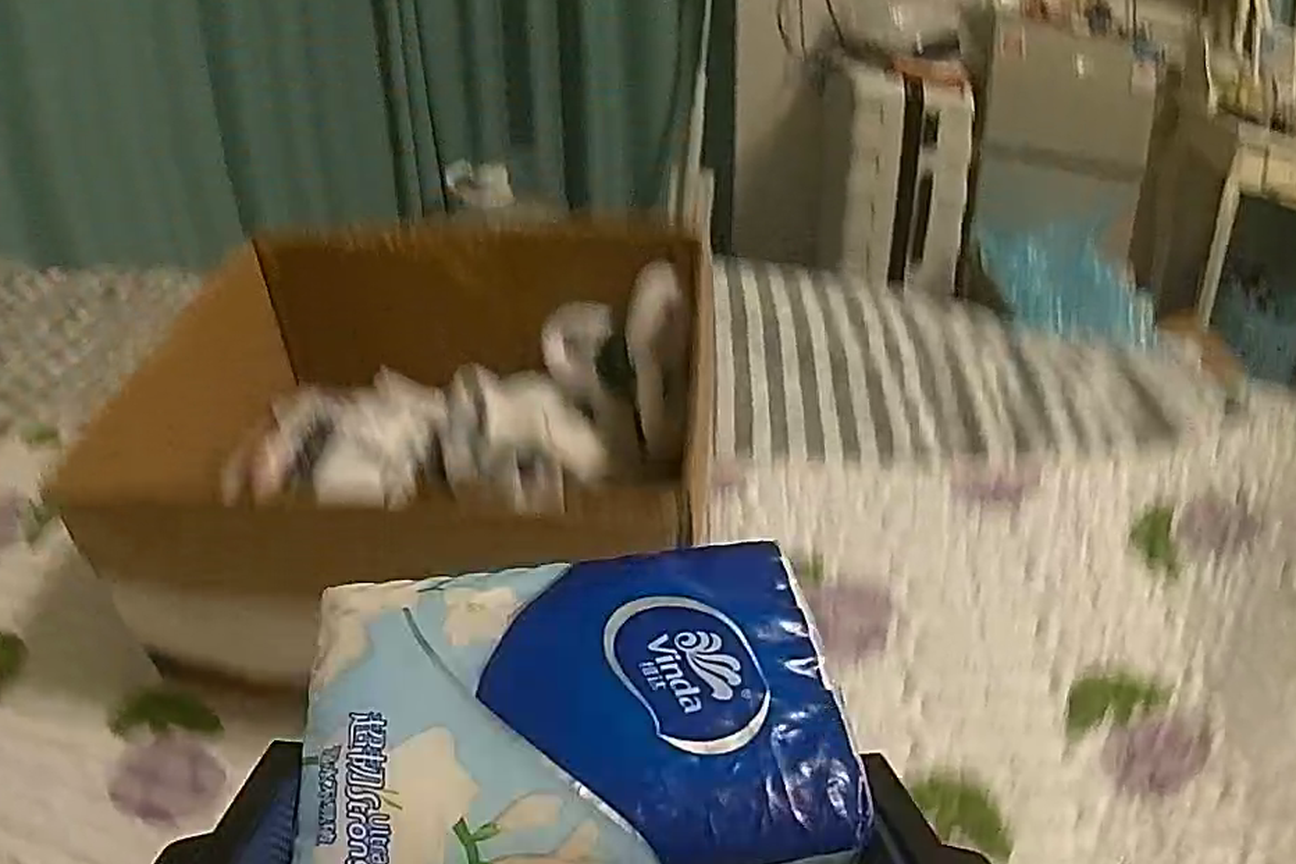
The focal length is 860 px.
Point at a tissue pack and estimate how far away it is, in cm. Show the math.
Location: (591, 739)
Edges: (301, 773), (841, 714)
Apparent span = √((841 − 301)² + (773 − 714)²) = 543 px
Physical span ≈ 6.9 cm
Distance from the camera = focal length × physical span ÷ apparent span = 860 × 6.9 ÷ 543 = 10.9 cm
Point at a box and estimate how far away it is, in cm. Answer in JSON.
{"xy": [213, 582], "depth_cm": 26.5}
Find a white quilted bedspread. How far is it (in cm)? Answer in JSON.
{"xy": [1224, 701], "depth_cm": 26.7}
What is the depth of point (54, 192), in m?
1.05
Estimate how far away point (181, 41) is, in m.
1.23
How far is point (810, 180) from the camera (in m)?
1.97
